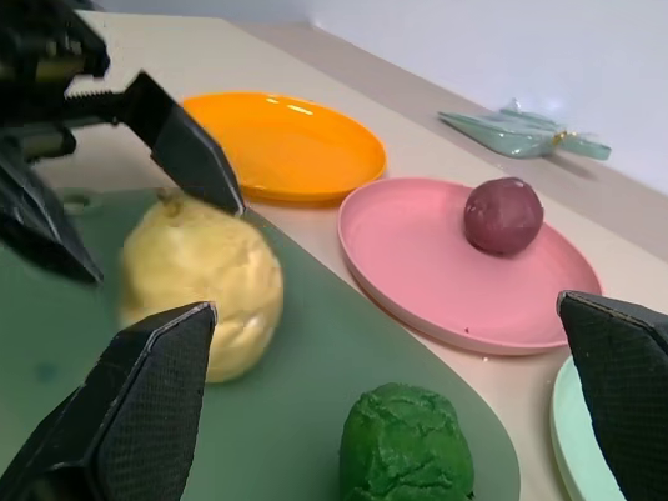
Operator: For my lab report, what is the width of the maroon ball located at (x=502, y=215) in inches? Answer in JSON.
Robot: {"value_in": 2.3}
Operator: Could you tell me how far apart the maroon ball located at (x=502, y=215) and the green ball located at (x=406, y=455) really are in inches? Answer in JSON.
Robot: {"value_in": 9.7}
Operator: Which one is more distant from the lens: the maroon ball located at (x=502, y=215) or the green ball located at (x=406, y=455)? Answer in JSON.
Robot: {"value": "maroon ball"}
